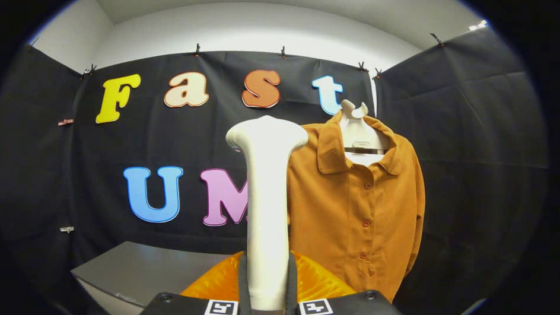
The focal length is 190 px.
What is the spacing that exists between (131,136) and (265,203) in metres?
0.980

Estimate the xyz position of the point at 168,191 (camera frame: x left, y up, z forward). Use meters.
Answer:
(0.523, -0.180, 0.796)

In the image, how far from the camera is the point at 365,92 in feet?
3.904

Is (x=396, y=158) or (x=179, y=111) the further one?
(x=179, y=111)

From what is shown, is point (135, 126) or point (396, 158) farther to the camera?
point (135, 126)

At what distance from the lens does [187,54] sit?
35.63 inches

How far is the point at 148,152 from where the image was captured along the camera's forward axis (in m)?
0.786

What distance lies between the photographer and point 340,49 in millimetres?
1214

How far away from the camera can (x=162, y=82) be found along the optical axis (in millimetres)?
841

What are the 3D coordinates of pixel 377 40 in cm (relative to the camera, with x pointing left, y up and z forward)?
(-95.9, 131.4, 137.1)

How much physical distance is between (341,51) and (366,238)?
4.671 feet

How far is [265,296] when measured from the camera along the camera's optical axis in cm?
8.6

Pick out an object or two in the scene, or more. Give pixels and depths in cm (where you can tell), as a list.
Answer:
- orange button-front shirt [360, 214]: 40.4 cm
- white hanger [357, 134]
- white garment steamer [266, 208]: 12.7 cm

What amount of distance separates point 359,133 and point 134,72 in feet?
3.933

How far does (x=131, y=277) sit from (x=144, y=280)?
4.1 centimetres

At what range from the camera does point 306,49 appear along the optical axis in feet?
3.724

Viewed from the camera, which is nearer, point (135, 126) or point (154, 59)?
point (135, 126)

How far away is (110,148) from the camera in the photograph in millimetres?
714
